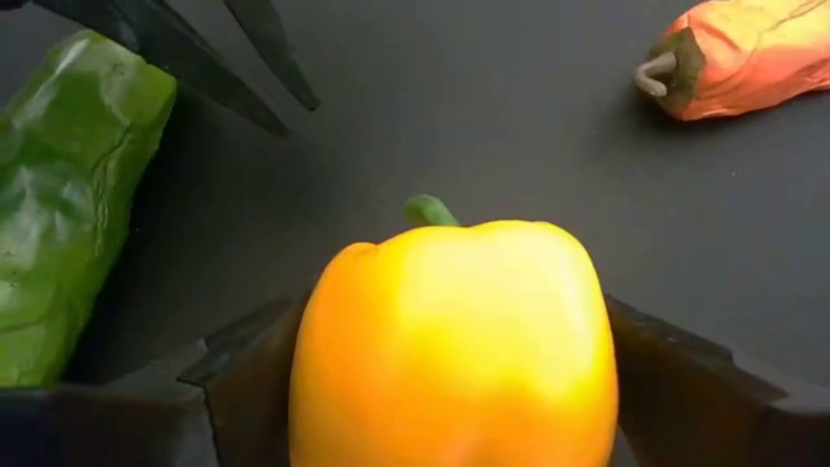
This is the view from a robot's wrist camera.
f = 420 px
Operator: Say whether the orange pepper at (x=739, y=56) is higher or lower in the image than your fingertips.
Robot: higher
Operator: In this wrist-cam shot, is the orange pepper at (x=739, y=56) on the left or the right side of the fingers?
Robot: right
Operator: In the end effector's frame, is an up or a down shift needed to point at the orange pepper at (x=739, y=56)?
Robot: up
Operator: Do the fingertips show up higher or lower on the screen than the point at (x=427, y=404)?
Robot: higher
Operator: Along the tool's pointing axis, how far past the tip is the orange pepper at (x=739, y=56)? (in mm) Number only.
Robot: 44
